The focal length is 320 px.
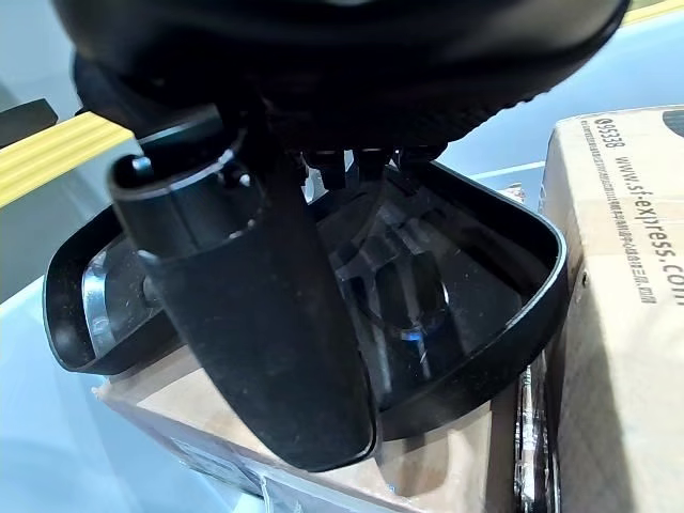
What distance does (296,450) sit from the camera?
82 mm

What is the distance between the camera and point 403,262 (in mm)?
180

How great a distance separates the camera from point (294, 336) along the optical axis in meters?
0.07

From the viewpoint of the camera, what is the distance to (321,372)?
7.1 centimetres

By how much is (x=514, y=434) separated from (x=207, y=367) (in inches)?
4.91

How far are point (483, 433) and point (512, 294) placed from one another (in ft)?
0.20

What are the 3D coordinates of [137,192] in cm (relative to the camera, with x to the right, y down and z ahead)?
(-3.1, -1.1, 4.9)

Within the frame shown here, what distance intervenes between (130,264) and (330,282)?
28.8cm

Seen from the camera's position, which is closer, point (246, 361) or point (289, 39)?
point (289, 39)

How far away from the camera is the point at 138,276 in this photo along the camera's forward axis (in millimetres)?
284

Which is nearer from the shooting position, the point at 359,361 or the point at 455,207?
the point at 359,361

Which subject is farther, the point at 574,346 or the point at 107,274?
the point at 107,274

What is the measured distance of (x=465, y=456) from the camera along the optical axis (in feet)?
0.42

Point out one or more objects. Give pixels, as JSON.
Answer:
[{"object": "black tray", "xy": [512, 322]}]

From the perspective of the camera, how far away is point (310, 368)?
0.228 feet

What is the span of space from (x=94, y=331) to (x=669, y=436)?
34.1cm

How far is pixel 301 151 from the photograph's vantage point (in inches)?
2.74

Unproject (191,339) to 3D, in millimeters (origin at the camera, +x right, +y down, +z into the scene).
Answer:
(-29, 14, 62)
